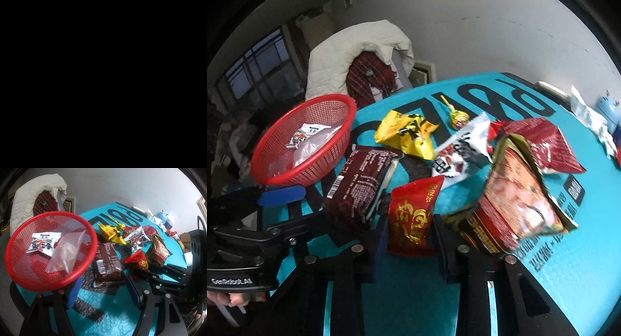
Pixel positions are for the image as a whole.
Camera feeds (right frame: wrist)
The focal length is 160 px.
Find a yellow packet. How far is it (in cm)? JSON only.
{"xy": [409, 134], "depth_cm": 16.4}
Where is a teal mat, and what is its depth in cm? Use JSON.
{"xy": [414, 297], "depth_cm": 9.9}
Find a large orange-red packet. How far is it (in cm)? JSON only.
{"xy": [518, 196], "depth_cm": 7.7}
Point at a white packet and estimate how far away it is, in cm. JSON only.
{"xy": [463, 152], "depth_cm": 12.4}
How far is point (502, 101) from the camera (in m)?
0.24
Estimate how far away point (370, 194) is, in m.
0.14
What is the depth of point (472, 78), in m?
0.31
